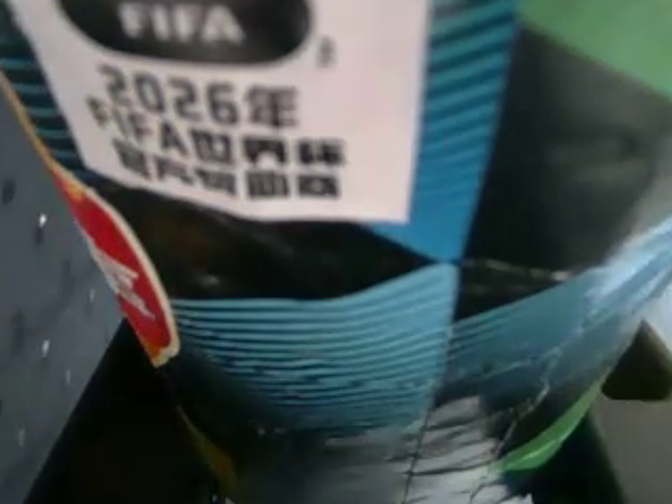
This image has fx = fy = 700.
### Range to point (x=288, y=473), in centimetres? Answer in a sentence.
In this image, the depth of point (x=288, y=473) is roughly 7.5 centimetres.

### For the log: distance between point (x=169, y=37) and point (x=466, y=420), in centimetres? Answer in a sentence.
In the real scene, point (x=169, y=37) and point (x=466, y=420) are separated by 4.5 centimetres, point to point.

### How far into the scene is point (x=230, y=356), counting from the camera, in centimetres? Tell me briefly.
The depth at point (x=230, y=356) is 6.1 centimetres.

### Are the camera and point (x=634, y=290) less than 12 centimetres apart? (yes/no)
yes

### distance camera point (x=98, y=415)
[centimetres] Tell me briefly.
The z-distance from the camera to point (x=98, y=415) is 8.6 centimetres.

